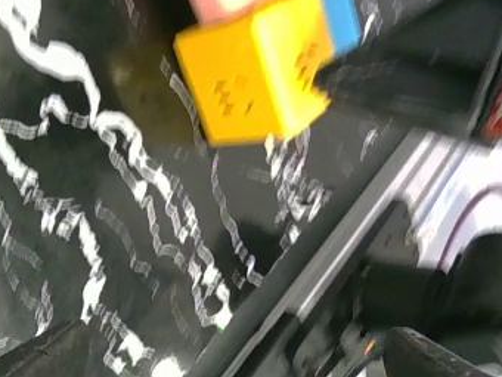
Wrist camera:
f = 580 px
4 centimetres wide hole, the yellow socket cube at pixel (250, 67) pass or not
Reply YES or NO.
NO
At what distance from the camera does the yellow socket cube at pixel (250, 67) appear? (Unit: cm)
27.7 centimetres
